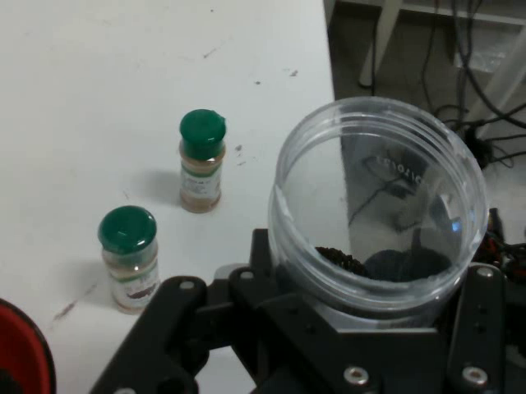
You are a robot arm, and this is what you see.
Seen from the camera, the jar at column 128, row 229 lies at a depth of 32.6 cm.
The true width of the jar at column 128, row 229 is 3.5 cm.
